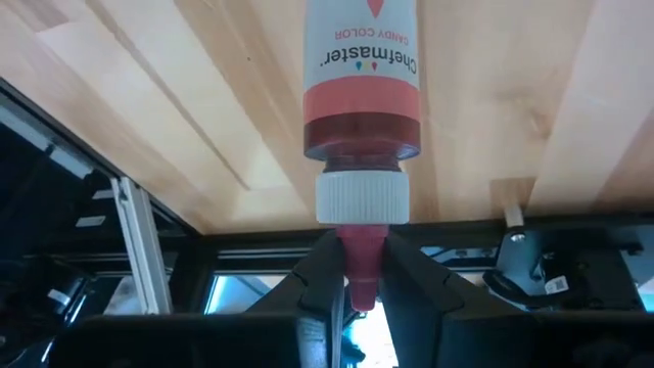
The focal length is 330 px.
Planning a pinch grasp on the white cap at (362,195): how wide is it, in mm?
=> 14 mm.
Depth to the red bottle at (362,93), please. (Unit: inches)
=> 3.4 in.
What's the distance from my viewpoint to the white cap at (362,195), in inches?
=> 3.5 in.
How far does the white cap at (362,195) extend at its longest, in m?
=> 0.027 m.
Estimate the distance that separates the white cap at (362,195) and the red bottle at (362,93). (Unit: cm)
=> 2.7 cm.
